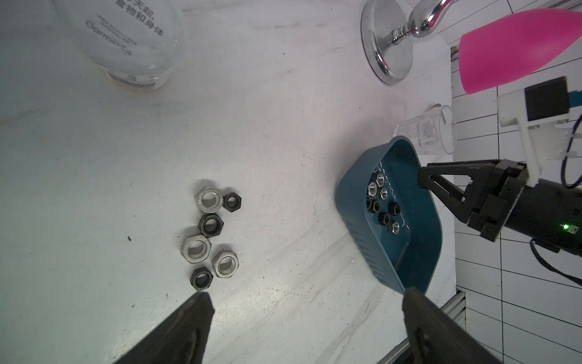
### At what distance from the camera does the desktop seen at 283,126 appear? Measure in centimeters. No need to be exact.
Its depth is about 27 cm.

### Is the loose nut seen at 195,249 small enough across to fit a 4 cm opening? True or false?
True.

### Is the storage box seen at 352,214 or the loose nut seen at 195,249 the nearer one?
the loose nut

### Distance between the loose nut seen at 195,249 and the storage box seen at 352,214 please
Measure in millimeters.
Just about 195 mm.

